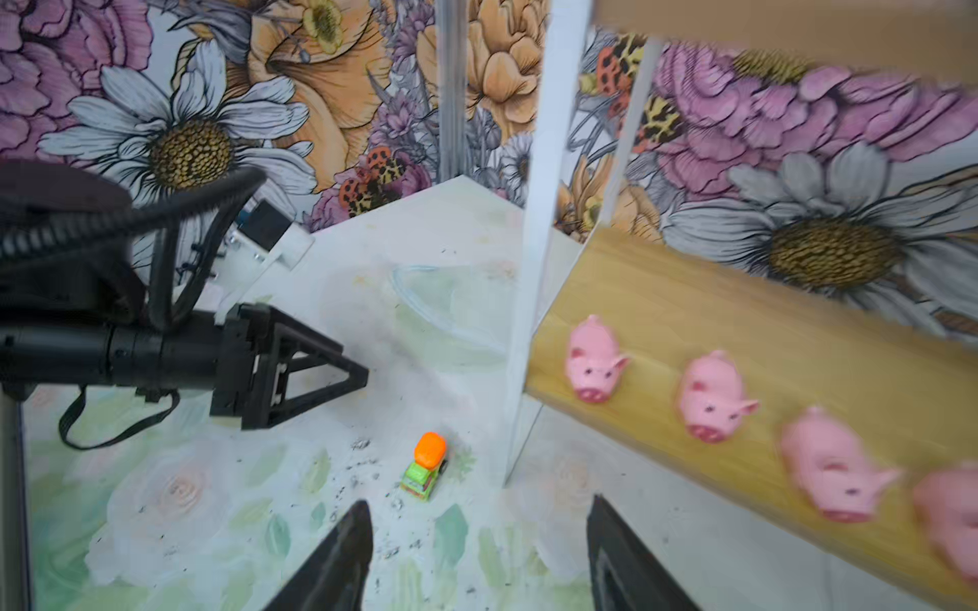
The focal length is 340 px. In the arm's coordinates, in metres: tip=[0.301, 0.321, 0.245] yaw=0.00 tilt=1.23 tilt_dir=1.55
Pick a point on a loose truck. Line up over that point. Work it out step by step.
Loose truck: pixel (426, 466)
Spot straight below the gripper: below the picture
Gap right in the picture ≈ -0.037 m
Gap up in the picture ≈ 0.098 m
Picture right, in the arm's axes = (cos(yaw), sin(yaw)) = (cos(0.00), sin(0.00)) = (1.000, 0.000)
Picture up, in the arm's axes = (-sin(yaw), cos(yaw)) = (0.000, 1.000)
Move = gap right × picture right + gap up × picture up = -0.037 × (1.000, 0.000) + 0.098 × (0.000, 1.000) = (-0.037, 0.098) m
Target = tip + move = (0.301, 0.321) + (-0.037, 0.098) = (0.264, 0.419) m
Distance to move = √((-0.037)² + 0.098²) = 0.105 m
Lined up before moving (within 0.02 m)? 0.105 ≥ 0.02, so no
